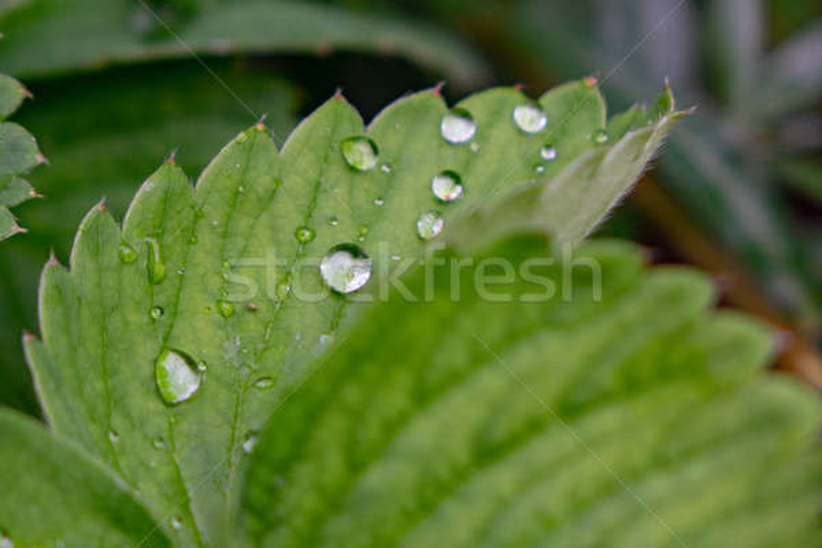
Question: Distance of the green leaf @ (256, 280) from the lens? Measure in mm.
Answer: The depth is 86 mm.

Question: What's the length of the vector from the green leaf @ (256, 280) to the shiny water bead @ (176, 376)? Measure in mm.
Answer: Approximately 10 mm.

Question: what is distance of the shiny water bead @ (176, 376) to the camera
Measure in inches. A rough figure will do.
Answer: 3 in from the camera.

